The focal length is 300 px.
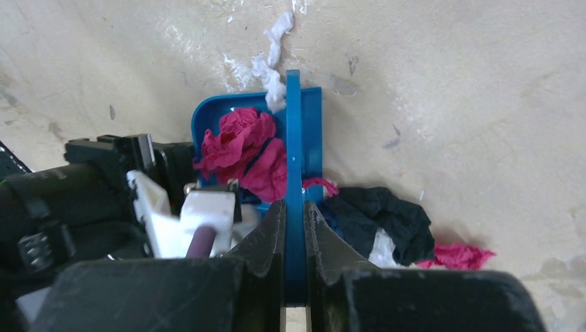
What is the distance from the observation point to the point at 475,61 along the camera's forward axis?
0.722ft

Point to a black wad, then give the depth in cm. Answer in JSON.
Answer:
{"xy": [380, 214], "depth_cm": 25.0}

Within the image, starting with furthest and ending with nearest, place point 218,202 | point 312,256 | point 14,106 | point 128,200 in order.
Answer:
point 14,106, point 128,200, point 218,202, point 312,256

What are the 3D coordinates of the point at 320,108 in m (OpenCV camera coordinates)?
(0.018, -0.050, 0.241)

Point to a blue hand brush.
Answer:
(294, 152)

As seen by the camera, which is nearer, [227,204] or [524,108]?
[227,204]

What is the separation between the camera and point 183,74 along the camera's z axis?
0.269m

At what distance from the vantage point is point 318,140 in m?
0.243

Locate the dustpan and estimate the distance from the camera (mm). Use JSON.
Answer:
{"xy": [207, 117], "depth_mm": 258}

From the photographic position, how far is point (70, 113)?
30.6 centimetres

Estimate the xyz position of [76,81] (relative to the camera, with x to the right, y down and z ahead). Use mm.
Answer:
(-220, -88, 293)

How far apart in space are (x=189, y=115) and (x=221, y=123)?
2.05 inches

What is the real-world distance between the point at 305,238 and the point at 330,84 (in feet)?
0.567

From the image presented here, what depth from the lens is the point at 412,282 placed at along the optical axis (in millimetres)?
34

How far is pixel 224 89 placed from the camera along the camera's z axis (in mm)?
266

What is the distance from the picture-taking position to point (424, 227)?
0.247 meters

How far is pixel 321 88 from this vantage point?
0.813 ft

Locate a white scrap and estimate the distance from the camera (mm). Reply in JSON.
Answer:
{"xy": [273, 66], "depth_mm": 250}

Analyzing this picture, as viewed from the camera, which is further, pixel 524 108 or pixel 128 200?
pixel 524 108

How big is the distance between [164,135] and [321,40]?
173 millimetres

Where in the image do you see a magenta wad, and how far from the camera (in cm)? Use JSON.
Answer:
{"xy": [459, 256], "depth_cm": 24.9}

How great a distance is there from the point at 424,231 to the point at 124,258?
219 millimetres
